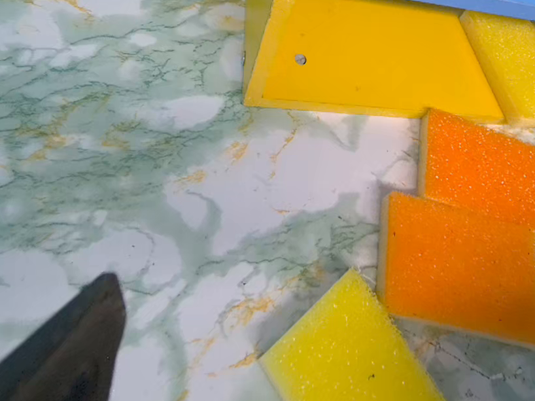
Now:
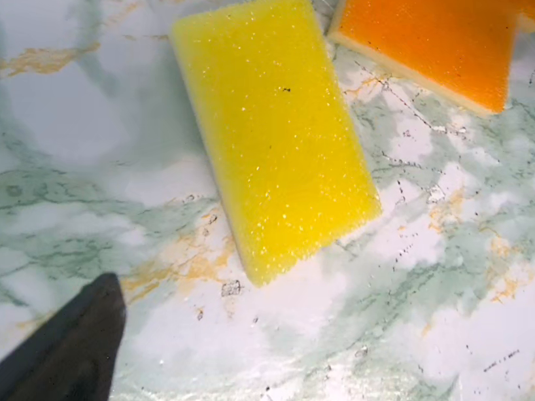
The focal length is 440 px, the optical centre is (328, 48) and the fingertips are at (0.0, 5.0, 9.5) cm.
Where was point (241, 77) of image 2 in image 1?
[329, 380]
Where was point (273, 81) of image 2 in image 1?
[357, 373]
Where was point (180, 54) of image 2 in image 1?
[273, 378]
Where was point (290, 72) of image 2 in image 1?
[369, 358]
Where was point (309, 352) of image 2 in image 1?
out of view
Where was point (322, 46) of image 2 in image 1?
[387, 323]
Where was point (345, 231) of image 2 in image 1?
out of view
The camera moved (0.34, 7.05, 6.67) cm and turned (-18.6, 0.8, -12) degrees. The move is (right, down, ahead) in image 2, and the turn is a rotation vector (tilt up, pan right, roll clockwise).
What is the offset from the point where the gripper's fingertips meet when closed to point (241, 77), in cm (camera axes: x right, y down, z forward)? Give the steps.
Match in image 1: (329, 380)
Lens distortion: small, but non-square pixels can throw off triangulation
Depth ≈ 20.9 cm
Right of the camera = (x - centre x) * depth / focal length = (241 - 328) * 20.9 / 440 = -4.1 cm
Down from the camera = (y - centre y) * depth / focal length = (77 - 48) * 20.9 / 440 = 1.4 cm
From the fingertips = (right, down, depth) - fingertips = (-4.1, 1.4, 20.9) - (0.0, 5.0, 9.5) = (-4.1, -3.6, 11.4) cm
Is that point where the fingertips would close? no
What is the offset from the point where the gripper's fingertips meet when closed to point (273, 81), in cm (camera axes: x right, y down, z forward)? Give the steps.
Match in image 1: (357, 373)
Lens distortion: small, but non-square pixels can throw off triangulation
Depth ≈ 21.4 cm
Right of the camera = (x - centre x) * depth / focal length = (273 - 328) * 21.4 / 440 = -2.7 cm
Down from the camera = (y - centre y) * depth / focal length = (81 - 48) * 21.4 / 440 = 1.6 cm
From the fingertips = (right, down, depth) - fingertips = (-2.7, 1.6, 21.4) - (0.0, 5.0, 9.5) = (-2.7, -3.4, 11.9) cm
Is that point where the fingertips would close? no
